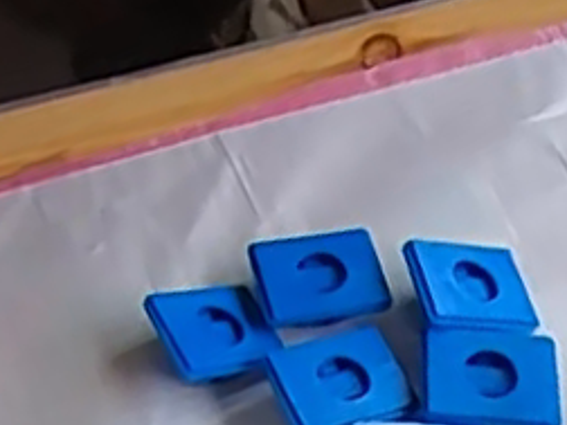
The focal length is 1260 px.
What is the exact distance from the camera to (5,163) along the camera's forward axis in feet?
1.639

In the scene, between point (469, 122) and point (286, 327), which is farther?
point (469, 122)

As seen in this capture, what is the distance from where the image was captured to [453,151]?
1.617 feet

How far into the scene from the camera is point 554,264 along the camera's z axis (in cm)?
46.6

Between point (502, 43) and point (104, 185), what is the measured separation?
17.7 cm

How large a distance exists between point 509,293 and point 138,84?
178 millimetres

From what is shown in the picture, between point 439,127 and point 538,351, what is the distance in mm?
115

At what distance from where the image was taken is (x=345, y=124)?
505 mm

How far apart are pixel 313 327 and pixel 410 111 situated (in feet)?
0.381

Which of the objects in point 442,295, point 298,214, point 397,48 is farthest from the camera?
point 397,48

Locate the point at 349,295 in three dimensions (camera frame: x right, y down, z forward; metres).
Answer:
(0.023, 0.029, 0.437)

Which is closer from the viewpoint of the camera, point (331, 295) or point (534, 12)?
point (331, 295)

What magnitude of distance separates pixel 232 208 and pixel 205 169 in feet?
0.071

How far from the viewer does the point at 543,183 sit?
482mm

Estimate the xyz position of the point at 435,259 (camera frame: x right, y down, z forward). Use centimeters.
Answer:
(5.2, 1.6, 43.5)

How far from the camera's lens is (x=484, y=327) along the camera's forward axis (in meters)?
0.425

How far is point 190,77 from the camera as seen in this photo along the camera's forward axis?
0.525 metres

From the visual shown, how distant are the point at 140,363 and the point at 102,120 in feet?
0.390

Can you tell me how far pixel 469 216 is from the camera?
1.562 feet

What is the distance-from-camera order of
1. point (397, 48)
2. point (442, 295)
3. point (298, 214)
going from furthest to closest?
point (397, 48) > point (298, 214) > point (442, 295)

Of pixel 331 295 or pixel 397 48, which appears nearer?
pixel 331 295

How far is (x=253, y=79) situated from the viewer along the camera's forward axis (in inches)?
20.54

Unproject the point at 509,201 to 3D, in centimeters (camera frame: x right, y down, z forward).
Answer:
(8.6, -0.4, 48.0)
